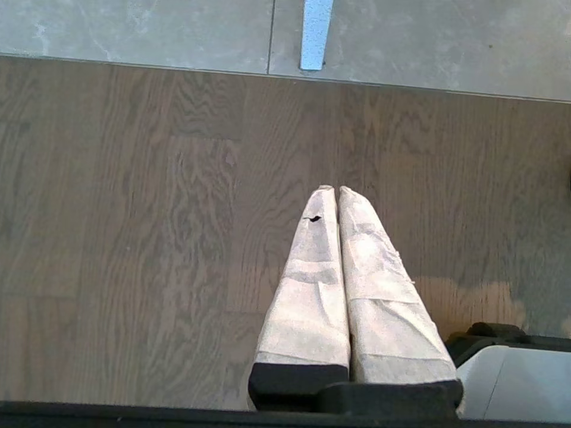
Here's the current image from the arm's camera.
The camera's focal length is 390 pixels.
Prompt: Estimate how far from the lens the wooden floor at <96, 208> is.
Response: 69.8 centimetres

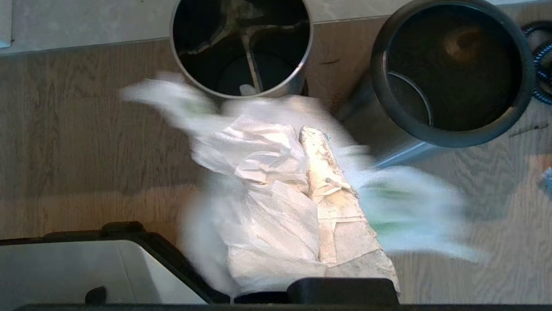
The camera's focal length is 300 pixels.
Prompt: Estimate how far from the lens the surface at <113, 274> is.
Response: 41.8 centimetres

